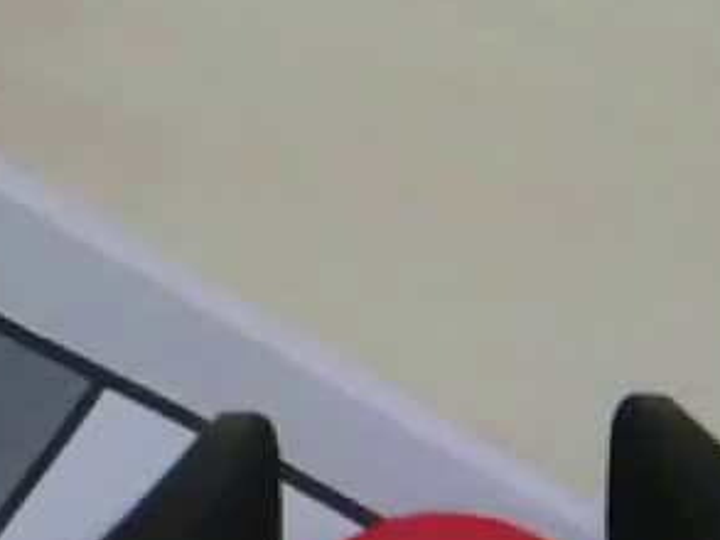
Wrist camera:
I want the depth gap: how far behind pixel x=246, y=416 is pixel x=82, y=165? Measure in metres. Tell me briefly. Answer: Pixel x=82, y=165 is farther from the camera than pixel x=246, y=416 by 0.073 metres.
Of pixel x=195, y=106 and pixel x=269, y=452, is the latter farther from the camera? (yes/no) Answer: no
Need depth of pixel x=291, y=342 from the camera. Measure in metres. Tell me briefly. Answer: Pixel x=291, y=342 sits 0.173 metres from the camera.
Estimate how far from the lens pixel x=313, y=332 is. Measure in metres. Tell me briefly. Answer: From the viewpoint of this photo, pixel x=313, y=332 is 0.173 metres away.
Work out how far pixel x=453, y=168 is from pixel x=195, y=106. Measure in metres. Tell me briefly. Answer: Going straight from pixel x=453, y=168 to pixel x=195, y=106 covers 0.042 metres.
I'd like the distance from the camera to pixel x=453, y=168. Measure in metres. Tell me briefly. Answer: Looking through the camera, pixel x=453, y=168 is about 0.185 metres away.
How distant is pixel x=313, y=332 from pixel x=246, y=416? Measure in metres. Tell me briefly. Answer: Going straight from pixel x=246, y=416 to pixel x=313, y=332 covers 0.061 metres.
